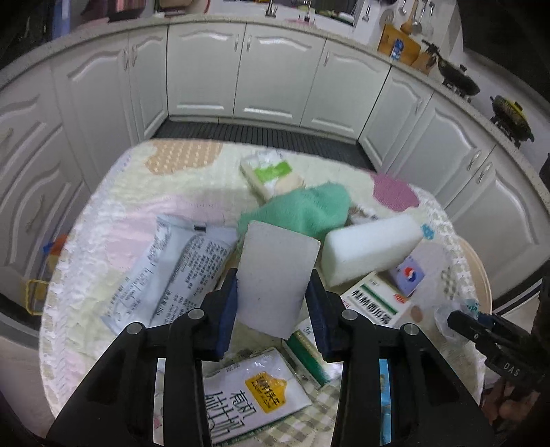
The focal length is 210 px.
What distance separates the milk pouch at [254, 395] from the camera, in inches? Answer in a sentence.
From the viewpoint of this photo, the milk pouch at [254, 395] is 3.8 inches away.

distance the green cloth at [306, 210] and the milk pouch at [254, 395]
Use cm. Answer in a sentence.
The 3D distance between the green cloth at [306, 210] and the milk pouch at [254, 395] comes to 14.8 centimeters.

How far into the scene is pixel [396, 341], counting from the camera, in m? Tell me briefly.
The distance from the camera to pixel [396, 341] is 0.063 meters.

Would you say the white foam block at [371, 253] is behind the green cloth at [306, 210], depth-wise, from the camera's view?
No

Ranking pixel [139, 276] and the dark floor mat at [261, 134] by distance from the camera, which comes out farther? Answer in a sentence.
Of pixel [139, 276] and the dark floor mat at [261, 134], the one sitting further away is the dark floor mat at [261, 134].

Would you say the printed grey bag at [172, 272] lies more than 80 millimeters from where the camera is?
Yes

